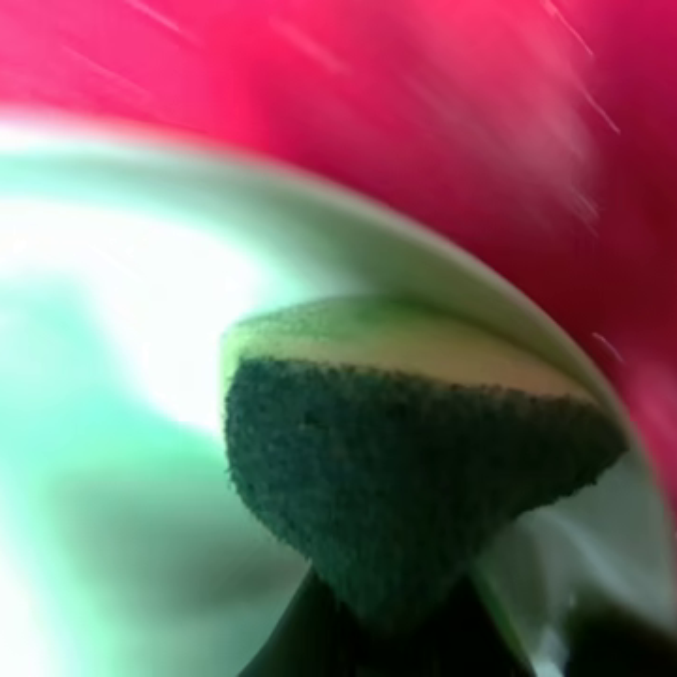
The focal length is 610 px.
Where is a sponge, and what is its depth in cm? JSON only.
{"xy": [412, 433], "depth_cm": 6.4}
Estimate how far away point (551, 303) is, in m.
0.098
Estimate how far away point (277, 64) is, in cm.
7.1
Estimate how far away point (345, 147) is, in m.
0.076
